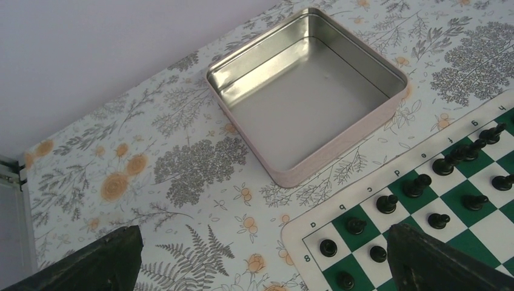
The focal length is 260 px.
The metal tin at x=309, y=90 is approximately 18.7 centimeters in width.
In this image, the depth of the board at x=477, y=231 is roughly 25.7 centimeters.
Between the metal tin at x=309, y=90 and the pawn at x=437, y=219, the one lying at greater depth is the metal tin.
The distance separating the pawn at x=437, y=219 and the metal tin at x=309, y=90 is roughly 21.4 centimeters.
